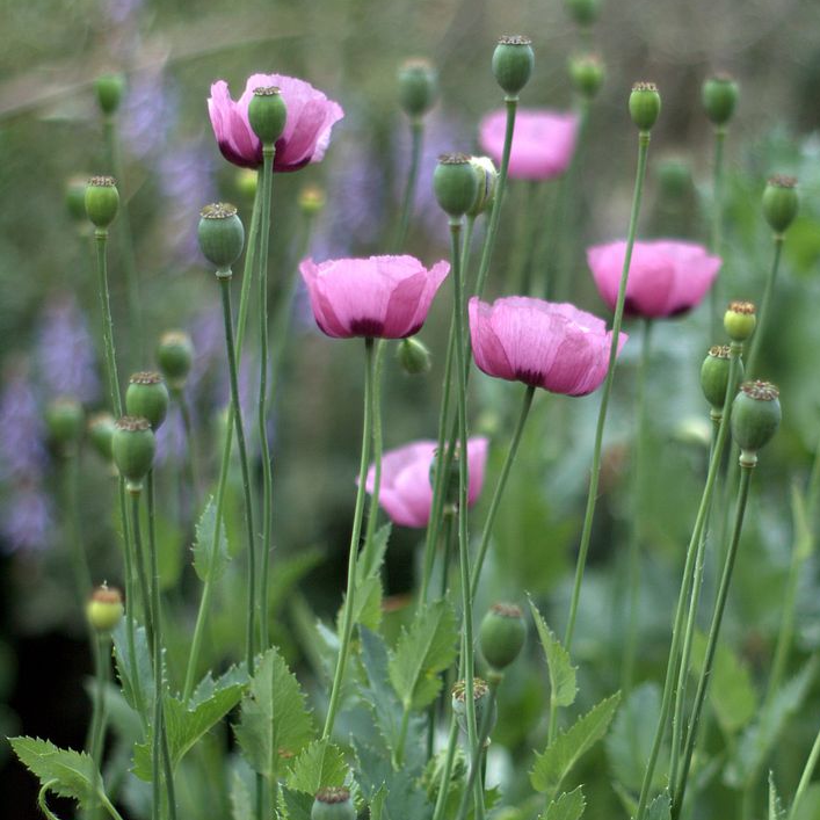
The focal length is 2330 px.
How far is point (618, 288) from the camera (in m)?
1.441
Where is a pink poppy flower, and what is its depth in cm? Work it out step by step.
Pixel: (539, 343)
Endpoints: (470, 326), (608, 361)
Apparent span = √((608 − 470)² + (361 − 326)²) = 142 px
Actual span ≈ 7.5 cm
Distance = focal length × actual span / apparent span = 2330 × 7.5 / 142 = 123.1 cm
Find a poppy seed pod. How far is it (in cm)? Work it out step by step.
Pixel: (755, 415)
Endpoints: (748, 452), (761, 381)
Apparent span = √((761 − 748)² + (452 − 381)²) = 72 px
Actual span ≈ 3.6 cm
Distance = focal length × actual span / apparent span = 2330 × 3.6 / 72 = 116.5 cm
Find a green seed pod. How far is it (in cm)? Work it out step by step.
Pixel: (220, 236)
Endpoints: (217, 204), (224, 276)
Apparent span = √((224 − 217)² + (276 − 204)²) = 72 px
Actual span ≈ 3.7 cm
Distance = focal length × actual span / apparent span = 2330 × 3.7 / 72 = 119.7 cm
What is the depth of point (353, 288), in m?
1.200
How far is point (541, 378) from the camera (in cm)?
123.5
